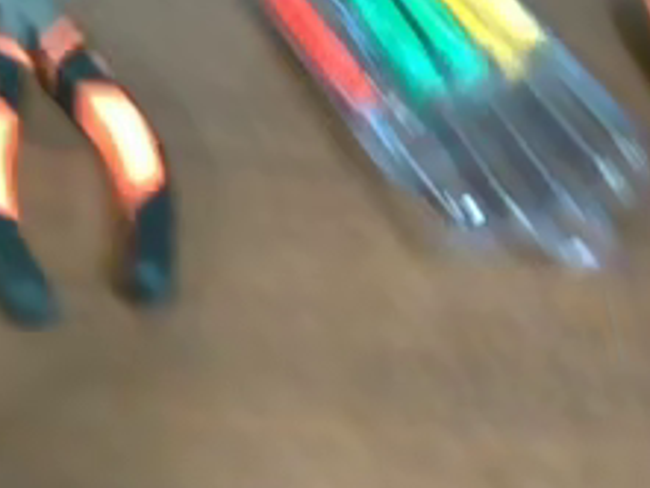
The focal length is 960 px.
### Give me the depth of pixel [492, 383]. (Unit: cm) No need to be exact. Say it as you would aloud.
Twenty-five centimetres.

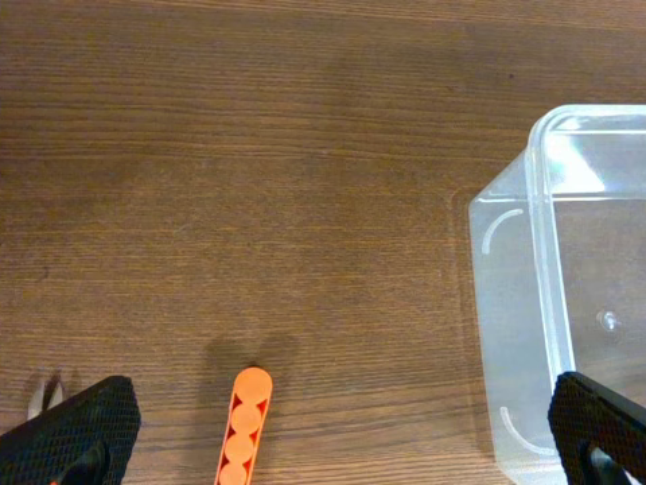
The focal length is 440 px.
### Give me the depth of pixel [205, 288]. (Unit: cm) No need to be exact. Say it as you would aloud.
Twenty-five centimetres.

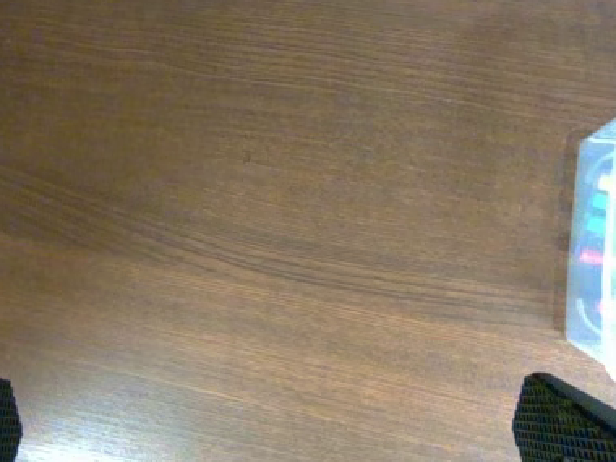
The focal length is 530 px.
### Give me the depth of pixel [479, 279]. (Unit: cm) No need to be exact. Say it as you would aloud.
Forty-three centimetres.

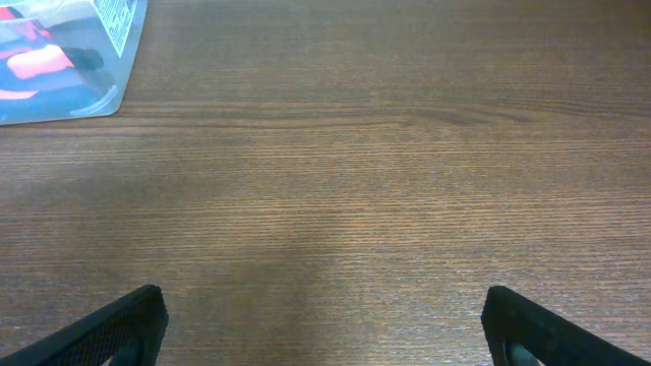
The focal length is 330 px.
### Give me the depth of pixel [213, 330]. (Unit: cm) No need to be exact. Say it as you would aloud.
Seventeen centimetres.

